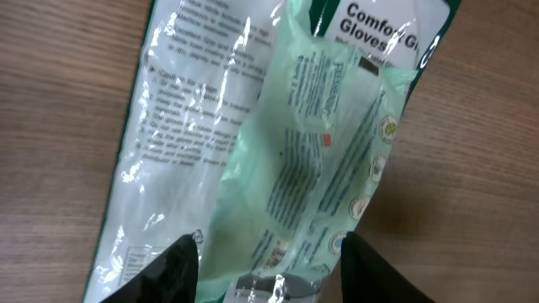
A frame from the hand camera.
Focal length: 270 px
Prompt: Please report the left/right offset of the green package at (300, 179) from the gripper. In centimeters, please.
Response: 1.3 cm to the right

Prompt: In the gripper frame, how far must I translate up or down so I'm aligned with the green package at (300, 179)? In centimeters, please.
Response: 1.5 cm up

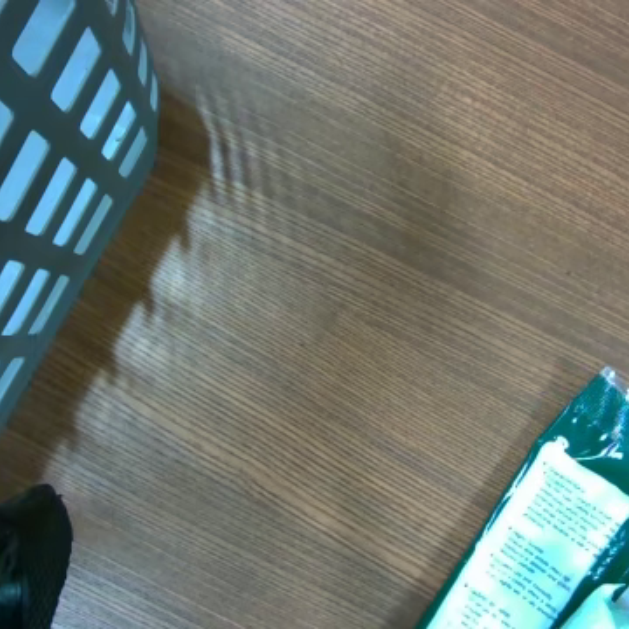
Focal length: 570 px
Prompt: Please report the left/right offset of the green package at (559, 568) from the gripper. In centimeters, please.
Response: 9.3 cm to the right

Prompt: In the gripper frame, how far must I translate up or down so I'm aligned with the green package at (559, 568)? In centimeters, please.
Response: 15.3 cm down

